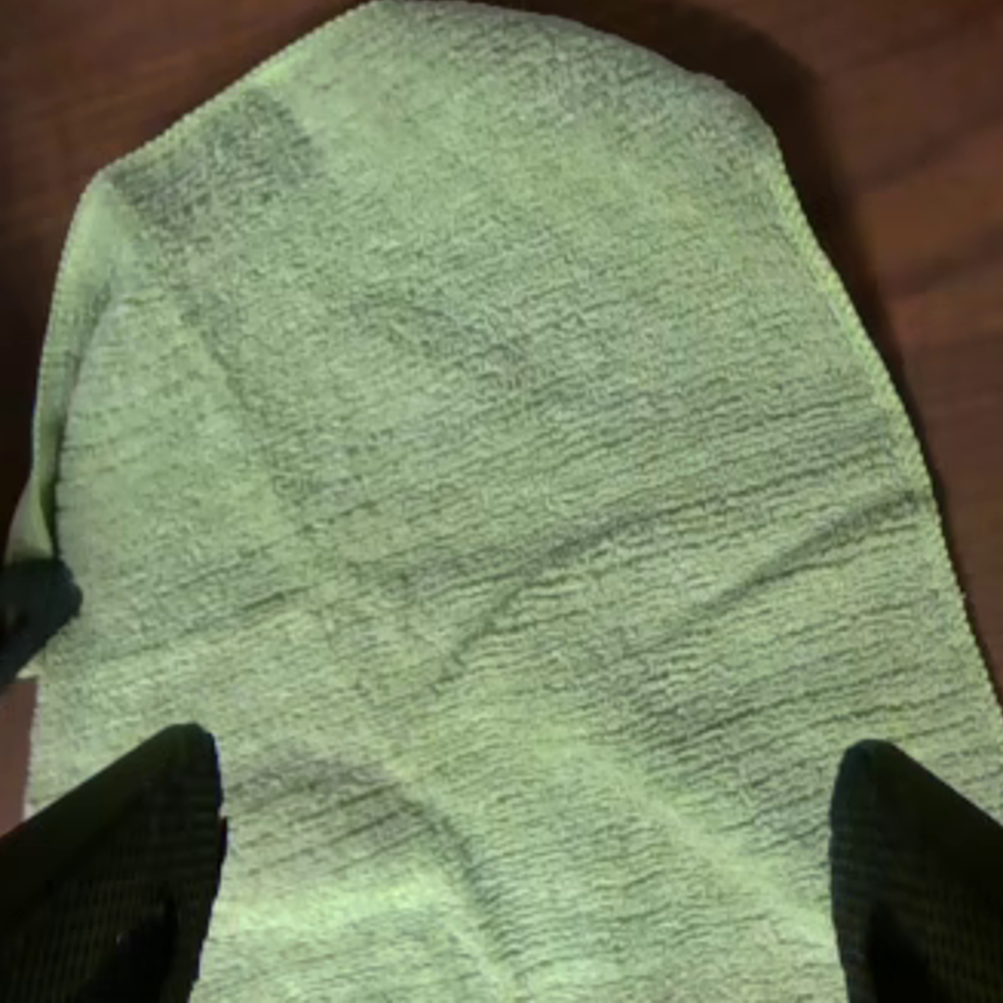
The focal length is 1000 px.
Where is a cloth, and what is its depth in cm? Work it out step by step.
Pixel: (483, 507)
Edges: (23, 499), (933, 499)
Span in the image = 933 - 23 = 910 px
Real span: about 23.5 cm
Depth = focal length * real span / span in the image = 1000 * 23.5 / 910 = 25.8 cm
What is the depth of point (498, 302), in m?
0.235
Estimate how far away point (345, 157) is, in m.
0.238
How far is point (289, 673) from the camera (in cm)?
26.7
